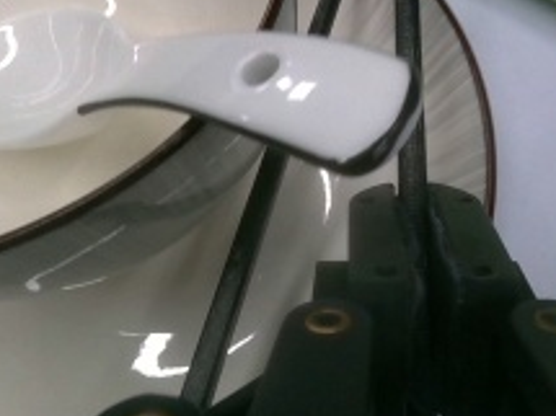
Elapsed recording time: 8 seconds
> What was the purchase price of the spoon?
The price of the spoon cannot be determined from the photograph.
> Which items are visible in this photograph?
A spoon, a bowl, a plate and a gripper
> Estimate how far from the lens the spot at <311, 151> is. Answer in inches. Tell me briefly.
Roughly 2.6 inches from the viewpoint.
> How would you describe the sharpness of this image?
Somewhat soft and grainy
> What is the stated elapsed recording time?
The stated elapsed recording time is 8 seconds.
